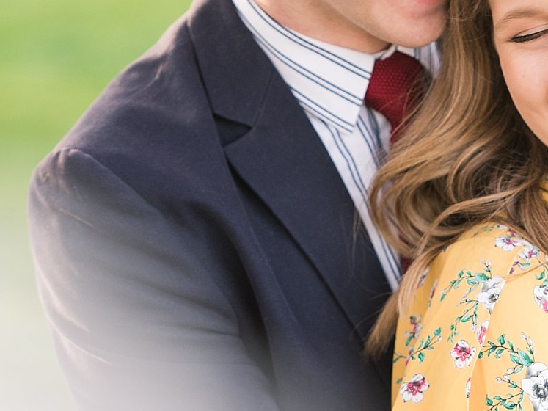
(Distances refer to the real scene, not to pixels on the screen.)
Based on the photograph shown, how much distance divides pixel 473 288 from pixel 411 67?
2.02 ft

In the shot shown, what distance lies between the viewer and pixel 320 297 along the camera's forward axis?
2.30m

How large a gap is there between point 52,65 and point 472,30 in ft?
17.2

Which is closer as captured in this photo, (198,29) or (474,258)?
(474,258)

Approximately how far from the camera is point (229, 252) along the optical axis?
2292mm

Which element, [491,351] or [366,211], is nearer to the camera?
[491,351]

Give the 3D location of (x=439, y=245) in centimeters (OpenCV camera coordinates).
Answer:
(25, 6, 220)

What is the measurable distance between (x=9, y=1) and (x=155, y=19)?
943 mm

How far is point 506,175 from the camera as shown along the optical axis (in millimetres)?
2230

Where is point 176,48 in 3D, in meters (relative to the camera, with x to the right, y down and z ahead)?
(-0.16, -0.27, 2.43)

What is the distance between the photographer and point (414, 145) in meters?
2.29

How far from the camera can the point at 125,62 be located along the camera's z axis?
7.19 m

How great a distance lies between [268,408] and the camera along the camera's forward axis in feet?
7.28

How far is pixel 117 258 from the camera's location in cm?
225

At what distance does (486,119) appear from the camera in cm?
228

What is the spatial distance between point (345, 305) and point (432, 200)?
0.72ft

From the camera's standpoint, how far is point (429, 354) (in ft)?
6.68

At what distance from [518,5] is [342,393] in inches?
26.6

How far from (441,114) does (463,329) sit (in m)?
0.45

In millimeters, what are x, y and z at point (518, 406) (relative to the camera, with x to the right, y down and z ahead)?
(332, 275, 1932)
